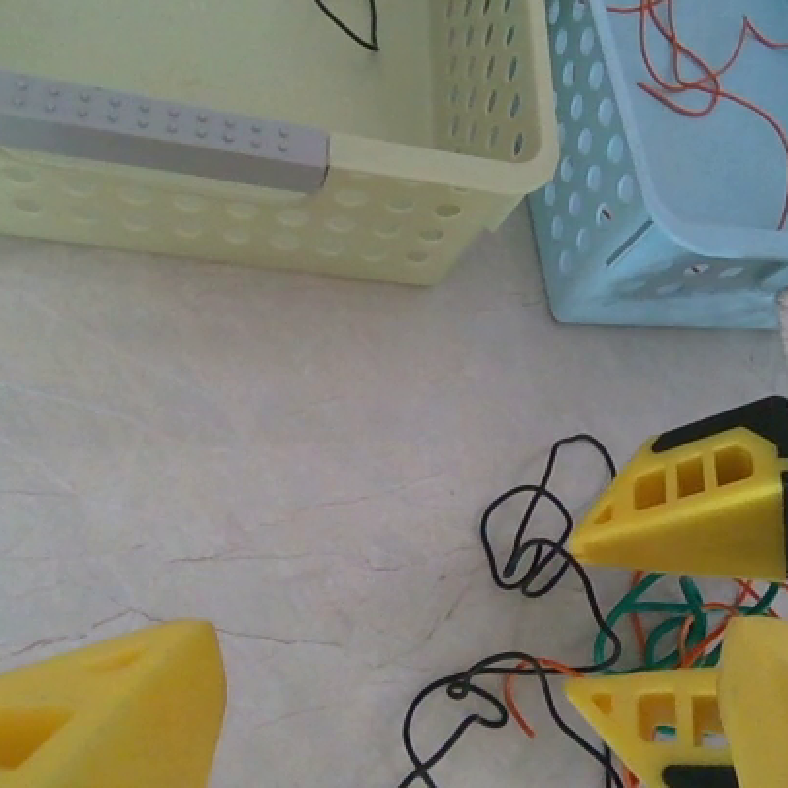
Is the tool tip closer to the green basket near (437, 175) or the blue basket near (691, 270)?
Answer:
green basket
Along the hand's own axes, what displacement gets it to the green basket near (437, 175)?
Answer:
0.7 cm to the left, 3.1 cm up and 13.1 cm forward
